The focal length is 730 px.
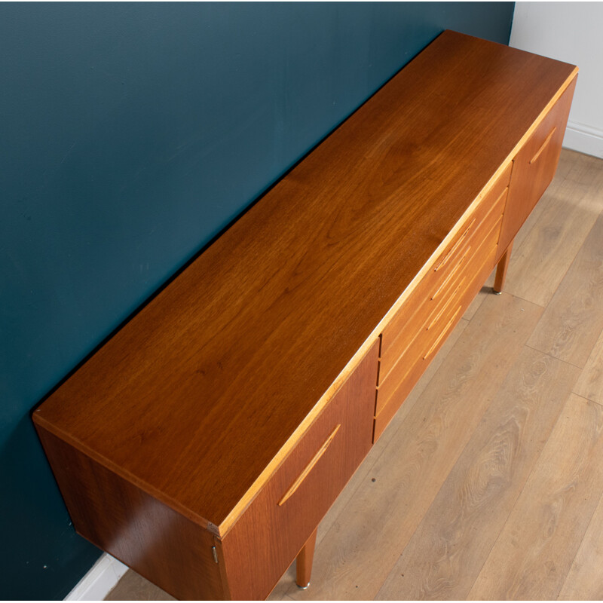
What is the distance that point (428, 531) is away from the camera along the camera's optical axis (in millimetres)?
1811

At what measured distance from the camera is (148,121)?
1271 millimetres

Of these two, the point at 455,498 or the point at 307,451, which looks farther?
the point at 455,498

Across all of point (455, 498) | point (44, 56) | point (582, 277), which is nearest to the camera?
point (44, 56)

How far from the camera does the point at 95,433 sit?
124 cm

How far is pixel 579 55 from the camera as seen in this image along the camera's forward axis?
9.00 feet

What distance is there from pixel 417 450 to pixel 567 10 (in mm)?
1735

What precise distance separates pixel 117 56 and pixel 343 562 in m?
1.24

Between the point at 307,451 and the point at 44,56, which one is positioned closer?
the point at 44,56

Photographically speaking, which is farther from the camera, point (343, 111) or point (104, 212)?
point (343, 111)

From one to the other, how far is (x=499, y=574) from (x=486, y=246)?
824mm

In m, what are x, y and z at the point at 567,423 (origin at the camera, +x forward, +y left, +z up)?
(2.02, -0.73, -0.34)

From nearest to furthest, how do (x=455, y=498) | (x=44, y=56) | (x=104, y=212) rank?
(x=44, y=56) < (x=104, y=212) < (x=455, y=498)

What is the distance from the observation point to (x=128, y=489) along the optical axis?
1.22m

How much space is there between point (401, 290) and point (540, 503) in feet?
2.55

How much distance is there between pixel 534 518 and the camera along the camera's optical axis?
5.98 feet

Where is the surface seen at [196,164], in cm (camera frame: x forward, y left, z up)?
(143, 21, 27)

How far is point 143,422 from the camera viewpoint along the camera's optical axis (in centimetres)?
125

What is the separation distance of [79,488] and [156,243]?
48 centimetres

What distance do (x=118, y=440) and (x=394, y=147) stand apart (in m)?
1.01

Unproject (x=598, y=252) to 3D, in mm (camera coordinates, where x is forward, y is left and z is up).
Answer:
(2500, -1012, 168)

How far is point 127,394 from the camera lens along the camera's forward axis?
4.25 ft

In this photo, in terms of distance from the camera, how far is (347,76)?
185cm
